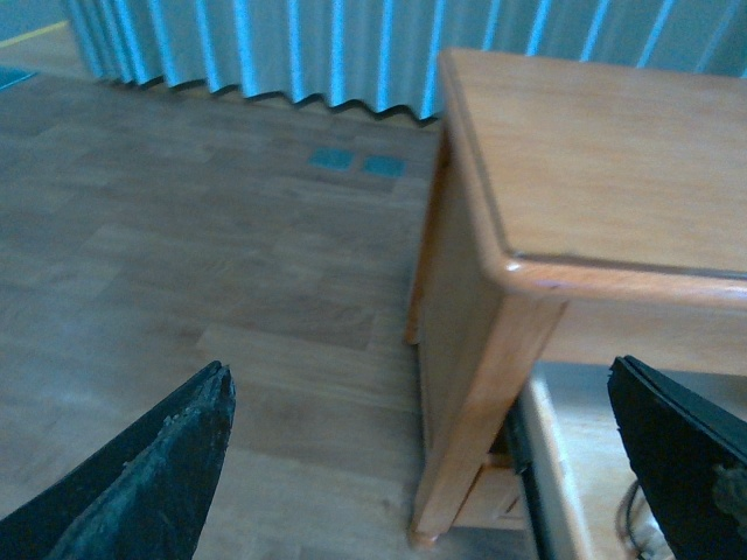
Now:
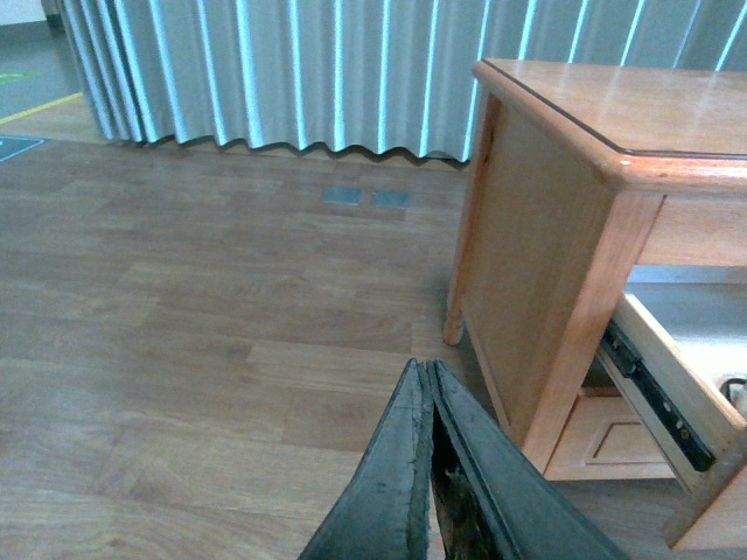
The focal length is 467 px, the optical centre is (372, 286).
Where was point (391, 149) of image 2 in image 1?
[393, 107]
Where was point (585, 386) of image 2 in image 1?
[494, 453]
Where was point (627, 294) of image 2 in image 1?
[533, 383]
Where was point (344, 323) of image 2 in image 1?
[304, 311]
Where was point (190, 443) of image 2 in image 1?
hidden
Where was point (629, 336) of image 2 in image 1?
[526, 431]
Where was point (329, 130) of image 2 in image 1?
[327, 82]
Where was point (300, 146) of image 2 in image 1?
[295, 98]
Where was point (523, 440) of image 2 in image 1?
[430, 493]
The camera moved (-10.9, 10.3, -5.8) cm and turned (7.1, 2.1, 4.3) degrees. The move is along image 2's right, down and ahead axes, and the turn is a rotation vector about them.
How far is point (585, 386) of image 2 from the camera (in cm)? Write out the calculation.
Match in image 1: (494, 453)
Lens distortion: small
Without the rotation = (494, 453) rotated by (-7.1, -2.1, -4.3) degrees = (497, 510)
Disparity in y = 510 - 386 = 124 px
Pixels from centre = 510 - 286 = 224 px
Depth = (focal length · move down - pixels from centre · move ahead) / disparity = (467 · 10.3 - 224 · (-5.8)) / 124 = (4810.1 - (-1299.2)) / 124 = 6109.3 / 124 = 49.3 cm
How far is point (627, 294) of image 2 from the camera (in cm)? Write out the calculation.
Match in image 1: (533, 383)
Lens distortion: small
Without the rotation = (533, 383) rotated by (-7.1, -2.1, -4.3) degrees = (528, 431)
Disparity in y = 431 - 294 = 137 px
Pixels from centre = 431 - 286 = 145 px
Depth = (focal length · move down - pixels from centre · move ahead) / disparity = (467 · 10.3 - 145 · (-5.8)) / 137 = (4810.1 - (-841)) / 137 = 5651.1 / 137 = 41.2 cm
